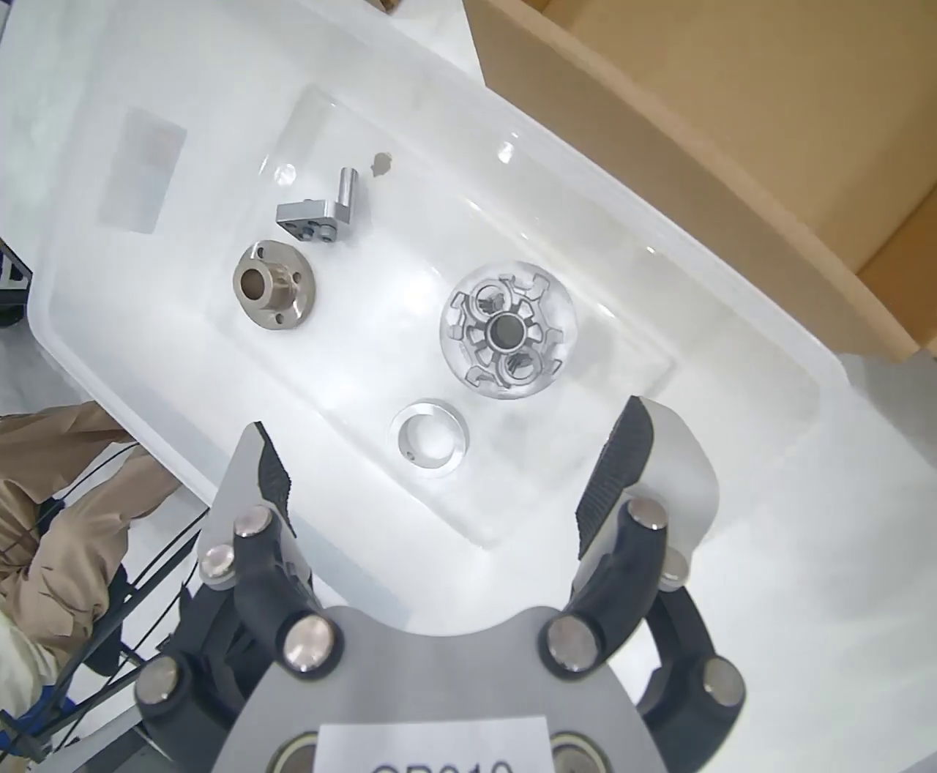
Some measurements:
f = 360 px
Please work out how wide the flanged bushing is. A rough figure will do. It's about 5 centimeters across.
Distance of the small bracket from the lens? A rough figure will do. It's roughly 19 centimeters from the lens.
